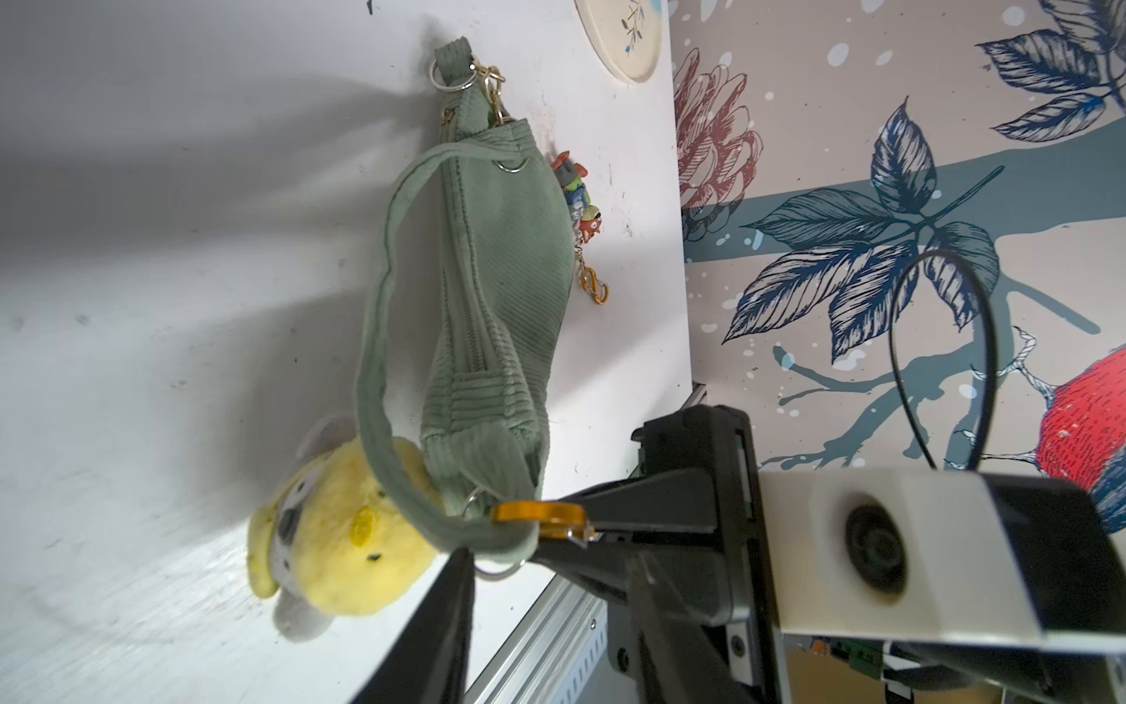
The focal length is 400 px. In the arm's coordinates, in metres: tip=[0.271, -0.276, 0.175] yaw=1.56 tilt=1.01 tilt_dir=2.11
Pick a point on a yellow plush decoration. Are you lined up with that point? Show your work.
Yellow plush decoration: pixel (341, 549)
Spot straight below the gripper: (391, 499)
Offset right in the image ≈ -0.015 m
Offset up in the image ≈ -0.012 m
Image right, in the arm's axes = (cos(yaw), sin(yaw)) = (cos(1.56), sin(1.56)) = (0.011, 1.000)
Image up, in the arm's axes = (-sin(yaw), cos(yaw)) = (-1.000, 0.011)
Move = offset right × image right + offset up × image up = -0.015 × (0.011, 1.000) + (-0.012) × (-1.000, 0.011) = (0.012, -0.015) m
New position = tip + move = (0.271, -0.276) + (0.012, -0.015) = (0.283, -0.291) m
Length of the move = √(0.012² + (-0.015)²) = 0.019 m
Lined up (within 0.02 m)? 0.019 < 0.02, so yes
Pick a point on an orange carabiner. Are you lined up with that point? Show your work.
Orange carabiner: pixel (539, 514)
Spot straight below the gripper: (391, 499)
Offset right in the image ≈ 0.014 m
Offset up in the image ≈ 0.003 m
Image right, in the arm's axes = (cos(yaw), sin(yaw)) = (cos(1.56), sin(1.56)) = (0.011, 1.000)
Image up, in the arm's axes = (-sin(yaw), cos(yaw)) = (-1.000, 0.011)
Move = offset right × image right + offset up × image up = 0.014 × (0.011, 1.000) + 0.003 × (-1.000, 0.011) = (-0.003, 0.014) m
New position = tip + move = (0.271, -0.276) + (-0.003, 0.014) = (0.268, -0.262) m
Length of the move = √((-0.003)² + 0.014²) = 0.014 m
Lined up (within 0.02 m)? 0.014 < 0.02, so yes
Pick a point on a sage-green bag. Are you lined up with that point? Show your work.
Sage-green bag: pixel (505, 256)
Spot straight below the gripper: (391, 499)
Offset right in the image ≈ 0.082 m
Offset up in the image ≈ 0.095 m
Image right, in the arm's axes = (cos(yaw), sin(yaw)) = (cos(1.56), sin(1.56)) = (0.011, 1.000)
Image up, in the arm's axes = (-sin(yaw), cos(yaw)) = (-1.000, 0.011)
Move = offset right × image right + offset up × image up = 0.082 × (0.011, 1.000) + 0.095 × (-1.000, 0.011) = (-0.094, 0.083) m
New position = tip + move = (0.271, -0.276) + (-0.094, 0.083) = (0.177, -0.193) m
Length of the move = √((-0.094)² + 0.083²) = 0.125 m
Lined up (within 0.02 m)? 0.125 ≥ 0.02, so no
